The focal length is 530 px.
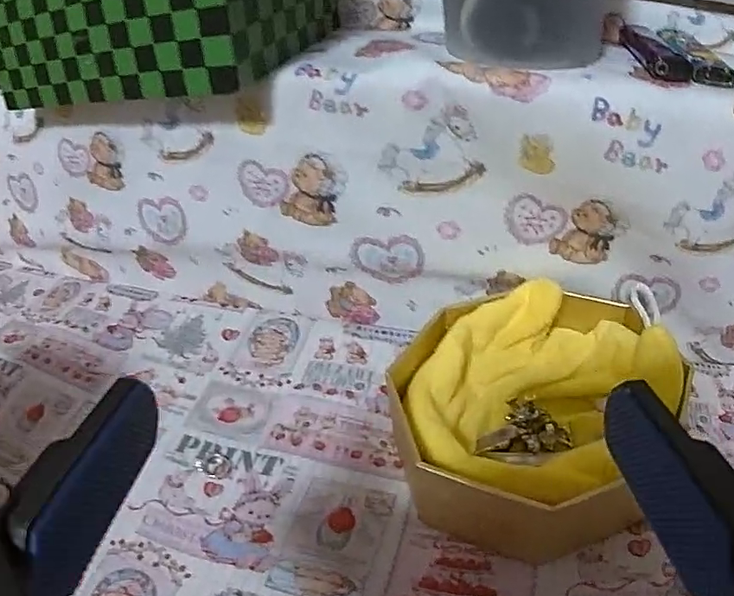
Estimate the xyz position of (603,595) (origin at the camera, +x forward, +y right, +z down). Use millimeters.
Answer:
(156, 83, 111)

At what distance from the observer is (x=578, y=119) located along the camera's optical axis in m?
0.190

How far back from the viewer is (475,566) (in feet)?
0.582

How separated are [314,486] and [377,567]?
0.046m

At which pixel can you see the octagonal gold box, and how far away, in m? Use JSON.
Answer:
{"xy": [508, 520], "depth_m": 0.163}

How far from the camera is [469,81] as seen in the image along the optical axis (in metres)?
0.200

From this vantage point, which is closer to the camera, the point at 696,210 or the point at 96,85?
the point at 696,210

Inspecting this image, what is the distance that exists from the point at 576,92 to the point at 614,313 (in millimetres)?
103

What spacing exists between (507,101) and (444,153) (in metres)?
0.038

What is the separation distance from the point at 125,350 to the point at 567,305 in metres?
0.241

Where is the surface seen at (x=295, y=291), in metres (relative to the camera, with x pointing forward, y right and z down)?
(0.296, -0.040, -0.003)

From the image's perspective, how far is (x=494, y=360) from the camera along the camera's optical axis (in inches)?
9.43

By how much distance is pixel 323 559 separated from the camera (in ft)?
0.604

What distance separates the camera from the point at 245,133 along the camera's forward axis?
0.238m

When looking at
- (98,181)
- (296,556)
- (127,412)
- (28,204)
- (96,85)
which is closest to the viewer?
(127,412)

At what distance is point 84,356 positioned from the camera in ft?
0.920

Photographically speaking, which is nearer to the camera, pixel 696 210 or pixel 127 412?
pixel 127 412

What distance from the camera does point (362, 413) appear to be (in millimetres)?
246
